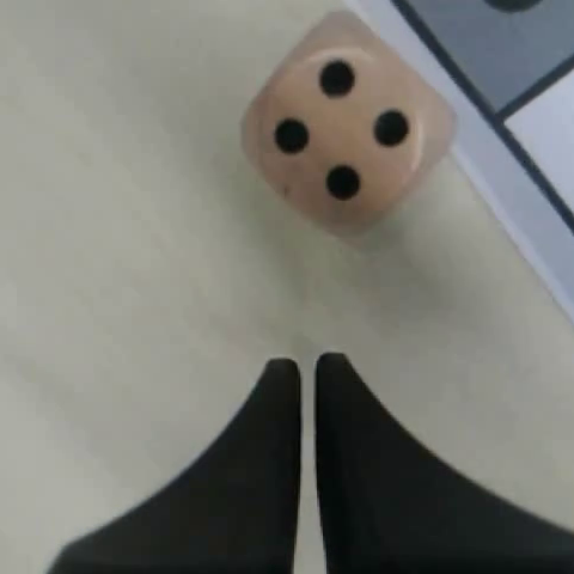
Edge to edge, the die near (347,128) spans thirty millimetres.
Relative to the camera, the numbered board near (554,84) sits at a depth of one hundred sixteen millimetres.
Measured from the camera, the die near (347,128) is ninety-seven millimetres away.
